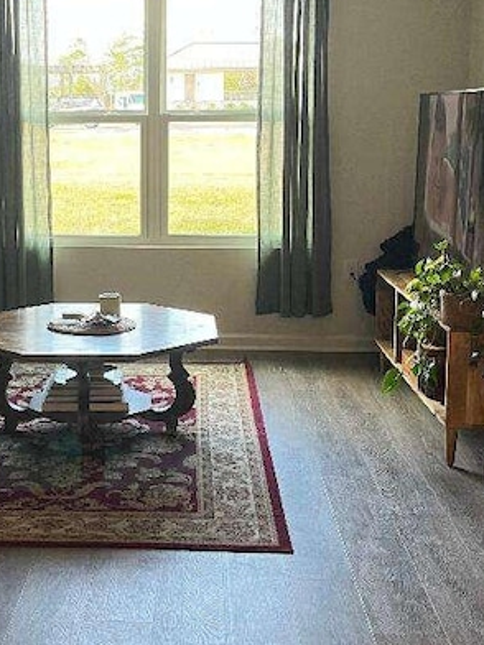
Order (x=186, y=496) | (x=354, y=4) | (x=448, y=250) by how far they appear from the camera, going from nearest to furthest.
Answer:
1. (x=186, y=496)
2. (x=448, y=250)
3. (x=354, y=4)

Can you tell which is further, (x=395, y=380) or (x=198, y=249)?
(x=198, y=249)

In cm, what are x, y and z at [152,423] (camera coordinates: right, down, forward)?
(-42, 47, 464)

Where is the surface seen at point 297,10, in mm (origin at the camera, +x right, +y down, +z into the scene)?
(323, -1816, 5699)

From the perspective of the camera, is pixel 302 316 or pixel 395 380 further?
pixel 302 316

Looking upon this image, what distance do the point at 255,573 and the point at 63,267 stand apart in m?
3.26

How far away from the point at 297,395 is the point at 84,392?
4.51 feet

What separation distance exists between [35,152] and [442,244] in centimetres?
249

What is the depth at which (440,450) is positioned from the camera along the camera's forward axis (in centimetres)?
447

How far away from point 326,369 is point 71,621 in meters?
3.07

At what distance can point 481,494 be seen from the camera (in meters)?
3.97

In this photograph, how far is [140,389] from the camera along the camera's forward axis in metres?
5.16

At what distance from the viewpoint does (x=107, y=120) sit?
19.6 ft

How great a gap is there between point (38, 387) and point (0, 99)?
1.85 metres

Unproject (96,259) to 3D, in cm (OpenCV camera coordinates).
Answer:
(-90, -39, 605)

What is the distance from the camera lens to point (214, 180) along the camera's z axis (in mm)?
6074

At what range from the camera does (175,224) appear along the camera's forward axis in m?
6.12

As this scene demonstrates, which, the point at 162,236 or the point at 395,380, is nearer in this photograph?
the point at 395,380

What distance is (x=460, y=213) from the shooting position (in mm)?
4595

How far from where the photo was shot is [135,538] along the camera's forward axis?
344cm

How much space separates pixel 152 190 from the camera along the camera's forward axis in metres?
6.08

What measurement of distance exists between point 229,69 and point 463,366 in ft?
8.74

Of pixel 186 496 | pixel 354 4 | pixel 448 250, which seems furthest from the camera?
pixel 354 4
